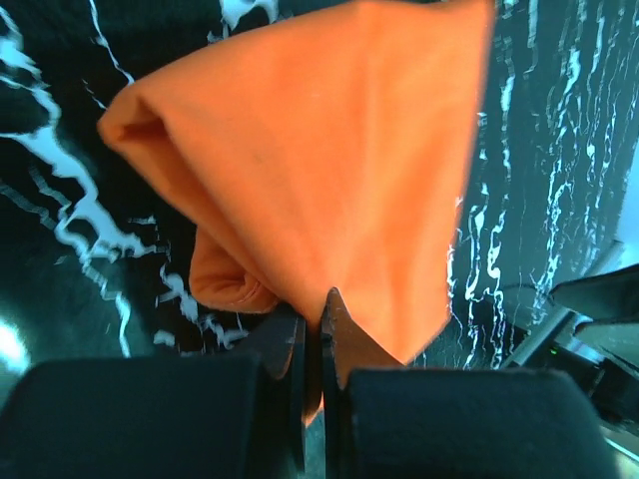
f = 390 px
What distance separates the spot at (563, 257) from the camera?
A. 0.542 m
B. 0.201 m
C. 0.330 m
A

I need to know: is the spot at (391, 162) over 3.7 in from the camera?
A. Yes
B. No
A

